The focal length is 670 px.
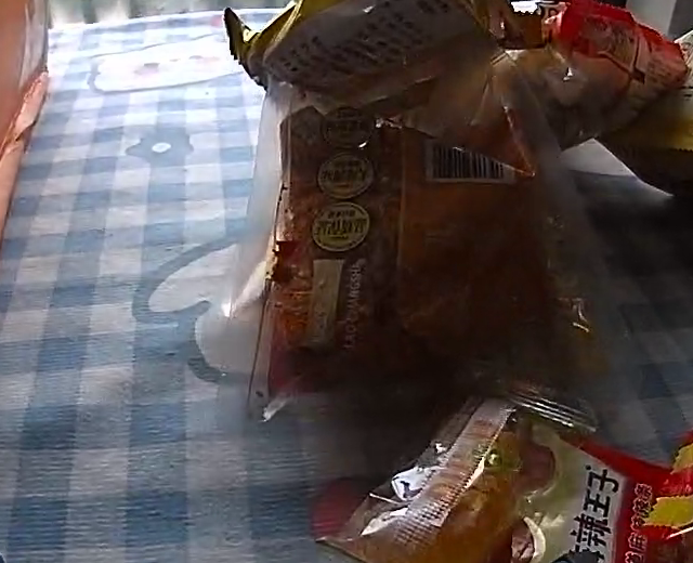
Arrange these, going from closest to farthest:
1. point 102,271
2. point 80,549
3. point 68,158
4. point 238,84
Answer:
1. point 80,549
2. point 102,271
3. point 68,158
4. point 238,84

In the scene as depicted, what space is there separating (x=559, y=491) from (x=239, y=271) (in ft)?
0.396

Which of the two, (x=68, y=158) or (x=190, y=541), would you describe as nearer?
(x=190, y=541)

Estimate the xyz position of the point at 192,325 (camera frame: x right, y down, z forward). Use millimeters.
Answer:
(-45, 13, 193)

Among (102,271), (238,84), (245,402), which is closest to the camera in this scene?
(245,402)

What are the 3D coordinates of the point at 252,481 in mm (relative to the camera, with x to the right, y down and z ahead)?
(-22, 48, 153)

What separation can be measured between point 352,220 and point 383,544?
0.083m

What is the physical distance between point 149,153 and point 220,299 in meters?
0.104

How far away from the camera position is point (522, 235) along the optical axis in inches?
7.02

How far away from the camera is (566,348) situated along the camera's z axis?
0.635 ft

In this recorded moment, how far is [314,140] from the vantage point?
0.187 m

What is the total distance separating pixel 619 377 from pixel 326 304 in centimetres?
9.8

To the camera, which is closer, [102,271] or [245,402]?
[245,402]

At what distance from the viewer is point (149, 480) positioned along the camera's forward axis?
151 mm

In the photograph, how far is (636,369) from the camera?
0.196 metres

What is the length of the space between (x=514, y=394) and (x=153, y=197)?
0.154 metres

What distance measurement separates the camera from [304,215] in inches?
6.94

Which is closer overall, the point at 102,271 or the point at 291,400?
the point at 291,400

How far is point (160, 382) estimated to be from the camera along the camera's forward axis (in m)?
0.175

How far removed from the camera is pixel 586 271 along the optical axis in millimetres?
234

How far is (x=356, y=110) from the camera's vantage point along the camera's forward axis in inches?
7.37

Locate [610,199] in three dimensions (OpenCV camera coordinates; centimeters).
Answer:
(11.6, -3.8, 27.8)

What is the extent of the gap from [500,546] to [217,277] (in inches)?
4.81
